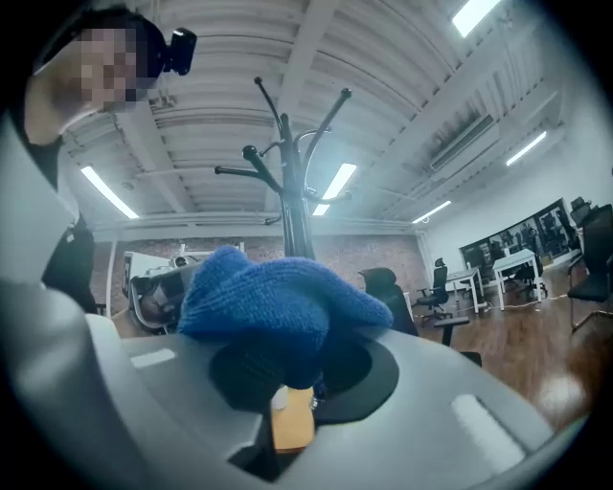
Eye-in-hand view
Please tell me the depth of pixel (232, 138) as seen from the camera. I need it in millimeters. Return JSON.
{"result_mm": 1454}
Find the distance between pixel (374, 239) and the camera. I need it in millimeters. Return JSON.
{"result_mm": 3901}
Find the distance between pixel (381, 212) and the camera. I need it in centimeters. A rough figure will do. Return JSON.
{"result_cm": 362}
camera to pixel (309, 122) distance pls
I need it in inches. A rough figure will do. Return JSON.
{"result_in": 58}
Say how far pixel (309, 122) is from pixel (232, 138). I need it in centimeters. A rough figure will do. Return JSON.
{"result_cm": 98}
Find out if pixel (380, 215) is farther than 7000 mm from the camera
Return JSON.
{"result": false}
